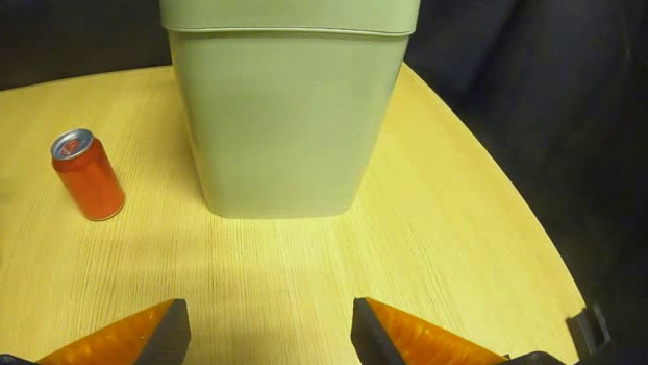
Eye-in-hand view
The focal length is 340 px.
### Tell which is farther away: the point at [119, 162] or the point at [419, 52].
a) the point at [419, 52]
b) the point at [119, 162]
a

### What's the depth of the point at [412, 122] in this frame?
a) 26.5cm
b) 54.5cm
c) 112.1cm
b

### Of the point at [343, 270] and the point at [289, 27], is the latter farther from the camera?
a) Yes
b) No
b

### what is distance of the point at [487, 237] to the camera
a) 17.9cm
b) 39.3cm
b

